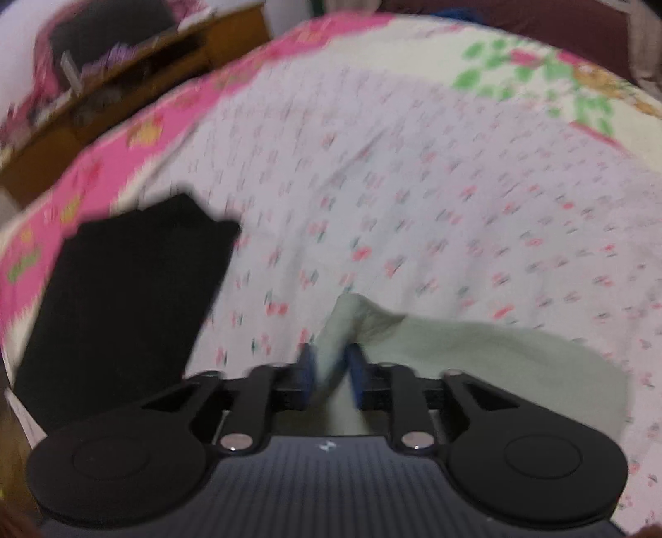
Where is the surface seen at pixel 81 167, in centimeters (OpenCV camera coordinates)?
(-53.0, -23.5, 47.6)

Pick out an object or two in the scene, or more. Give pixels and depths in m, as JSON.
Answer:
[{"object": "green cloth", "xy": [476, 356], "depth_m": 0.140}]

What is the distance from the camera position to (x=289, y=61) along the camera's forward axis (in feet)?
1.575

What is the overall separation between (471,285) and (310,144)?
22.1cm

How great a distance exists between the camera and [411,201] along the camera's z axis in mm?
255

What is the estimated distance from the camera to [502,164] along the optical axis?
271 millimetres

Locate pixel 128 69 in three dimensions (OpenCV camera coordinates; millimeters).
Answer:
(-801, -836, 839)

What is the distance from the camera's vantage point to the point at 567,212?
0.224 metres

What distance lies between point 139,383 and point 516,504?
0.215 meters

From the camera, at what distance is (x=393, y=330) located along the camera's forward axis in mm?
153

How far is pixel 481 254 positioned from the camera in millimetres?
217

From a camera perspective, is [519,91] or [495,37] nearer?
[519,91]

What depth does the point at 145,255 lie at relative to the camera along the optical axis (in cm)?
21.9

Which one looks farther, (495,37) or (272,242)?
(495,37)

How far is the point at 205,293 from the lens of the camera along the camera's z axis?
0.223m

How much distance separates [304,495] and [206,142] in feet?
1.417

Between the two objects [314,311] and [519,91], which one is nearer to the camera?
[314,311]

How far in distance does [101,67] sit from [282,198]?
51.33 inches
